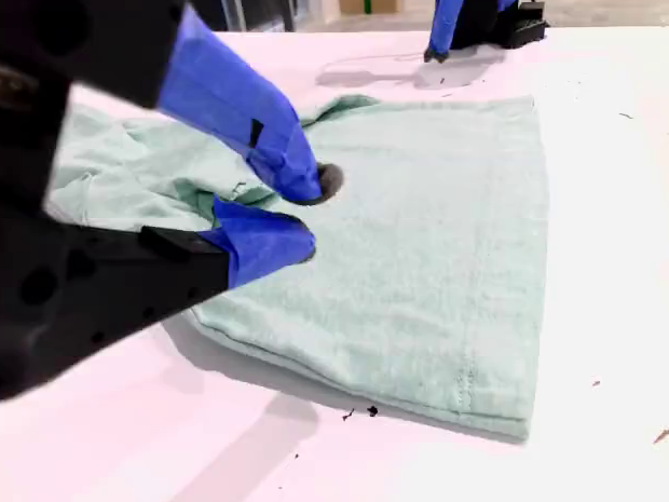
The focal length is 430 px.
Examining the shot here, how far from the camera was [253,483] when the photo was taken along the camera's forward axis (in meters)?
0.137

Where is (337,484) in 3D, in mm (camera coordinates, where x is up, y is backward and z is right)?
(-74, -134, 1)

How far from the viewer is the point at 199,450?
0.485 ft

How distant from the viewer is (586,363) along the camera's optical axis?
0.499 ft

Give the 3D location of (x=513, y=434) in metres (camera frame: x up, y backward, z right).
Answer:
(-0.060, -0.136, 0.058)

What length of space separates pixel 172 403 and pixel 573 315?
162 mm

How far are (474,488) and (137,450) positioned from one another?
116mm

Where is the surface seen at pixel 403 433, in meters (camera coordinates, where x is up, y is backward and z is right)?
(-0.062, -0.143, 0.023)

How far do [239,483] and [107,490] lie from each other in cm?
4.6

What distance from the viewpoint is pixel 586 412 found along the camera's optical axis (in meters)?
0.139

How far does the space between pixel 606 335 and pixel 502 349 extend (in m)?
0.041

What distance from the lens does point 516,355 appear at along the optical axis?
0.509 ft

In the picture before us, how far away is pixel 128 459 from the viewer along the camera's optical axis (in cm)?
14.9

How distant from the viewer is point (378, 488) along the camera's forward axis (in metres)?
0.131

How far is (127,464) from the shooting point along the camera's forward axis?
0.147 metres

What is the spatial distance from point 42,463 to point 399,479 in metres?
0.126

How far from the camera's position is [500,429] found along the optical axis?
0.452ft
